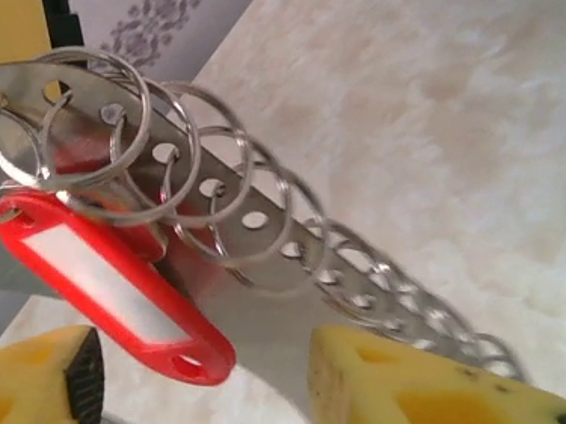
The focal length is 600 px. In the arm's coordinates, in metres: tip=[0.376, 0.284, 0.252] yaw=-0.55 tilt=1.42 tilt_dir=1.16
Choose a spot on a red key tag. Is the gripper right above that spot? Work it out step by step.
Red key tag: pixel (113, 290)
Spot straight below the gripper: (205, 355)
Offset right in the image ~ -0.004 m
Offset up in the image ~ 0.007 m
Image right, in the arm's axes = (cos(yaw), sin(yaw)) = (cos(-0.55), sin(-0.55)) = (0.853, -0.523)
Image up, in the arm's axes = (-sin(yaw), cos(yaw)) = (0.523, 0.853)
Move = offset right * image right + offset up * image up = -0.004 * (0.853, -0.523) + 0.007 * (0.523, 0.853) = (0.000, 0.008) m
New position = tip + move = (0.376, 0.284) + (0.000, 0.008) = (0.376, 0.292) m
Distance to move = sqrt(0.000**2 + 0.008**2) = 0.008 m
Lined up (within 0.02 m)? 0.008 < 0.02, so yes
